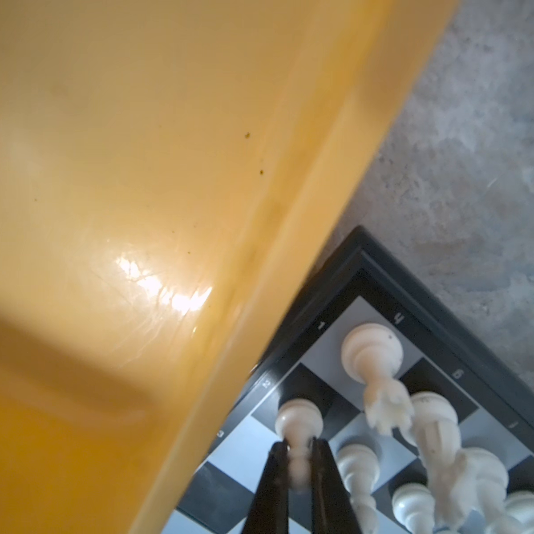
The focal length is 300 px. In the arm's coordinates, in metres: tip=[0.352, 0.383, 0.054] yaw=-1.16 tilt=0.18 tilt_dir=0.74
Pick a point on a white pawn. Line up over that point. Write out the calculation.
White pawn: pixel (298, 417)
Going straight down, the gripper lands at: (301, 394)
Gap right in the image ≈ 0.000 m
Gap up in the image ≈ 0.011 m (as if seen from straight overhead; perspective puts the point's pixel below the landing spot)
Image right, in the arm's axes = (cos(yaw), sin(yaw)) = (cos(-1.16), sin(-1.16)) = (0.399, -0.917)
Image up, in the arm's axes = (-sin(yaw), cos(yaw)) = (0.917, 0.399)
Move = gap right × image right + gap up × image up = 0.000 × (0.399, -0.917) + 0.011 × (0.917, 0.399) = (0.010, 0.004) m
New position = tip + move = (0.352, 0.383) + (0.010, 0.004) = (0.362, 0.387) m
Length of the move = √(0.010² + 0.004²) = 0.011 m
Lined up before moving (within 0.02 m)? 0.011 < 0.02, so yes
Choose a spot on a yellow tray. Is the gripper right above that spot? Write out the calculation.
Yellow tray: pixel (74, 185)
Going straight down, the gripper lands at: (301, 394)
Gap right in the image ≈ -0.076 m
Gap up in the image ≈ 0.077 m
Image right, in the arm's axes = (cos(yaw), sin(yaw)) = (cos(-1.16), sin(-1.16)) = (0.399, -0.917)
Image up, in the arm's axes = (-sin(yaw), cos(yaw)) = (0.917, 0.399)
Move = gap right × image right + gap up × image up = -0.076 × (0.399, -0.917) + 0.077 × (0.917, 0.399) = (0.040, 0.100) m
New position = tip + move = (0.352, 0.383) + (0.040, 0.100) = (0.392, 0.483) m
Length of the move = √(0.040² + 0.100²) = 0.108 m
Lined up (within 0.02 m)? 0.108 ≥ 0.02, so no
